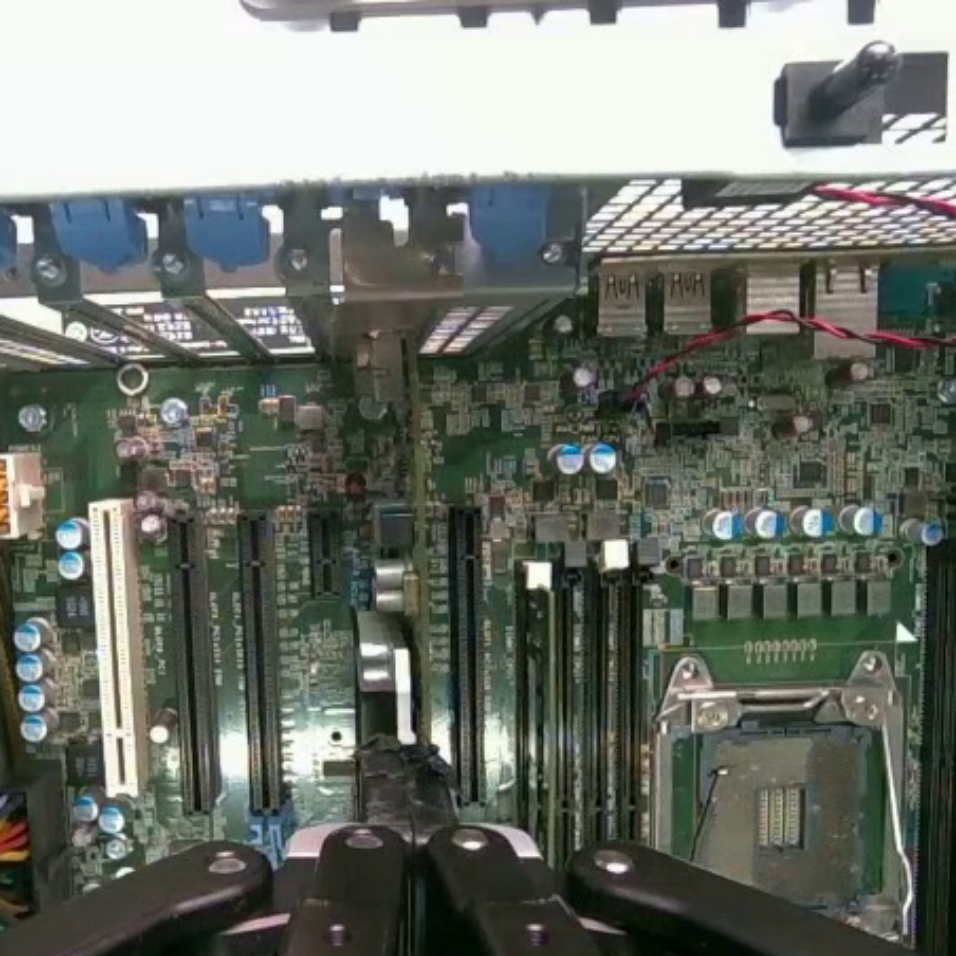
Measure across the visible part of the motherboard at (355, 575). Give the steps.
Real size: about 27.7 cm
Edges: (12, 555), (932, 610)
Size in pixels = sqrt((932 - 12)^2 + (610 - 555)^2) = 922 px
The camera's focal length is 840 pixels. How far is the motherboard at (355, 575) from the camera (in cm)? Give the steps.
Distance from the camera = focal length * real size / size in pixels = 840 * 27.7 / 922 = 25.2 cm
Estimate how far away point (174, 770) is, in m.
0.251
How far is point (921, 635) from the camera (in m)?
0.249
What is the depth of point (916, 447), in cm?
24.5
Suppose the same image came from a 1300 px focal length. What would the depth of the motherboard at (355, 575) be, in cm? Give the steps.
Distance from the camera = focal length * real size / size in pixels = 1300 * 27.7 / 922 = 39.1 cm
